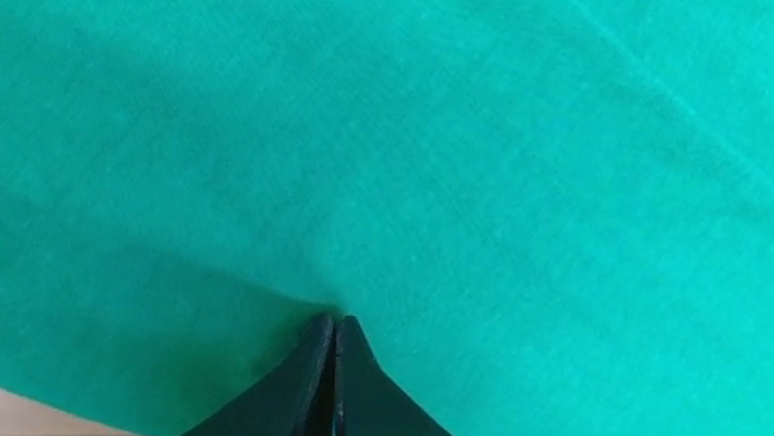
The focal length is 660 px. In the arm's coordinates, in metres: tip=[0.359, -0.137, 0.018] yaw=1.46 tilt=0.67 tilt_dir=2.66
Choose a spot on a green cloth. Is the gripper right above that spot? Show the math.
Green cloth: pixel (323, 56)
Spot straight below the gripper: (318, 312)
Offset right in the image ~ 0.002 m
Offset up in the image ~ 0.060 m
Image right, in the arm's axes = (cos(yaw), sin(yaw)) = (cos(1.46), sin(1.46)) = (0.111, 0.994)
Image up, in the arm's axes = (-sin(yaw), cos(yaw)) = (-0.994, 0.111)
Move = offset right * image right + offset up * image up = 0.002 * (0.111, 0.994) + 0.060 * (-0.994, 0.111) = (-0.059, 0.009) m
Goal = tip + move = (0.359, -0.137) + (-0.059, 0.009) = (0.300, -0.128) m
Distance to move = sqrt((-0.059)**2 + 0.009**2) = 0.060 m
Lined up (within 0.02 m)? 0.060 >= 0.02, so no
